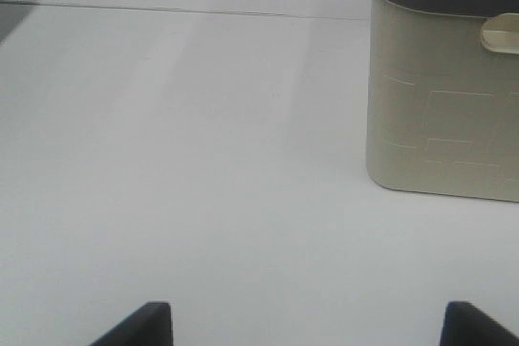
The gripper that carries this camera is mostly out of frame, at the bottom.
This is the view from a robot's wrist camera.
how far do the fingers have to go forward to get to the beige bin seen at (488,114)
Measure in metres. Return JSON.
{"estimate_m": 0.29}
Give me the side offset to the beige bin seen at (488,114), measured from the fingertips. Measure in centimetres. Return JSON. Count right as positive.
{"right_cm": 15}
